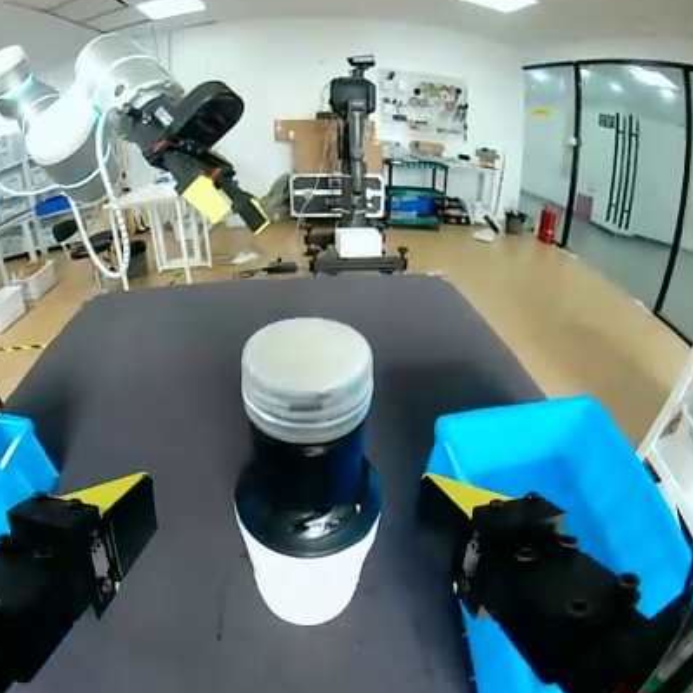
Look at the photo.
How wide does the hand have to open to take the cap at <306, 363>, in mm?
38 millimeters
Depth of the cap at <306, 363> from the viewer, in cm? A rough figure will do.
10 centimeters
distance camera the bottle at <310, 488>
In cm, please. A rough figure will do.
12 centimeters
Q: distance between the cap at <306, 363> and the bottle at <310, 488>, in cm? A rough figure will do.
4 centimeters
